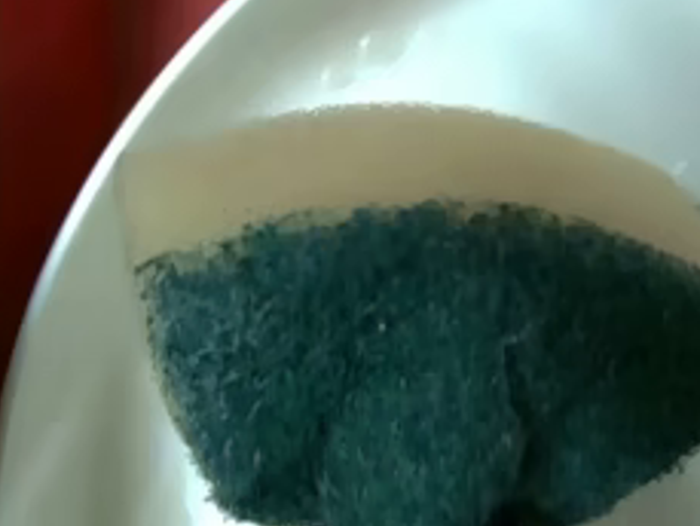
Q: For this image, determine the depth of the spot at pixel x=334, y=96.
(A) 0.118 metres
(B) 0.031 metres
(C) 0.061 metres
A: (A)
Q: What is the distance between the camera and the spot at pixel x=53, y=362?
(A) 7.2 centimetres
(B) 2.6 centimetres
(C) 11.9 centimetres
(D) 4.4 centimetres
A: (C)
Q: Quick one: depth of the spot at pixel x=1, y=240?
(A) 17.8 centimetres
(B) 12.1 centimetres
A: (B)
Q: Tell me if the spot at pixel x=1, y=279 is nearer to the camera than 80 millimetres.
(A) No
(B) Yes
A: (A)
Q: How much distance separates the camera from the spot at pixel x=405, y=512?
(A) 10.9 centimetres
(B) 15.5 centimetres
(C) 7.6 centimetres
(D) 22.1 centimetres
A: (C)
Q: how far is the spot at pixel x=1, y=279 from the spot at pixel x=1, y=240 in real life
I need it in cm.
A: 0.5 centimetres
